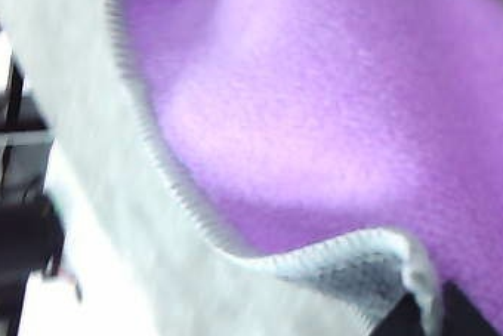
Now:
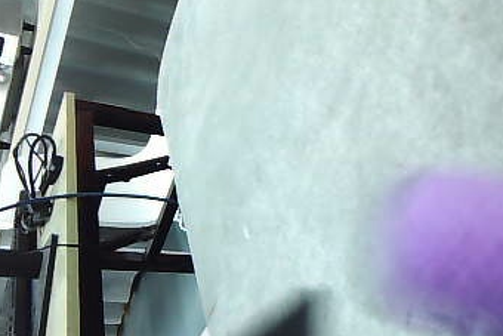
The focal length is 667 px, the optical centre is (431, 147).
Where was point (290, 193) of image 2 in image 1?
[92, 16]
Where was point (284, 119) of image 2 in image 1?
out of view
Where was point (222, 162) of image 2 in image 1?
[37, 2]
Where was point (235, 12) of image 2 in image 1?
out of view
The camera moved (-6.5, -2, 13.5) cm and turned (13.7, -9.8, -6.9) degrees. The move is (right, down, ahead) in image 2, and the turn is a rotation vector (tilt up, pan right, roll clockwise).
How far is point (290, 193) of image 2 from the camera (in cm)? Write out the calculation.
In image 1: (92, 16)
Lens distortion: small
Without the rotation = (92, 16) rotated by (-13.7, 9.8, 6.9) degrees = (238, 151)
Parallax in x = 238 − 290 = -52 px
Pixels from centre = 238 − 431 = -193 px
Depth = (focal length × move right − pixels from centre × move ahead) ÷ parallax = (667 × (-6.5) − (-193) × 13.5) ÷ (-52) = (-4335.5 − (-2605.5)) ÷ (-52) = -1730 ÷ (-52) = 33.3 cm
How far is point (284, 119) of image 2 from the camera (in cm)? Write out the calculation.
In image 1: out of view, so can't triangulate
Depth ≈ 36.3 cm
